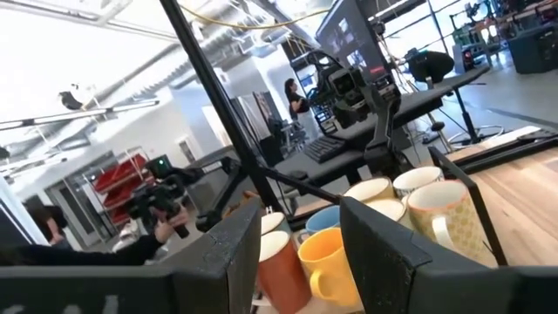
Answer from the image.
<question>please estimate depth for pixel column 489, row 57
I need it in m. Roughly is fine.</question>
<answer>4.64 m</answer>
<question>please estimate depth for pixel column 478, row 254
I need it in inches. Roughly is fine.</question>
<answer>16 in</answer>
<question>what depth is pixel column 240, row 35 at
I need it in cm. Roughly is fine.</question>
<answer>521 cm</answer>
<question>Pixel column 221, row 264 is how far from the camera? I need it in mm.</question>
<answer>61 mm</answer>
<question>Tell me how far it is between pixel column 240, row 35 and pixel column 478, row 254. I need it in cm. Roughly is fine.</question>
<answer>547 cm</answer>
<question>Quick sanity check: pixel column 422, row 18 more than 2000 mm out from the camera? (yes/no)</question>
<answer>yes</answer>
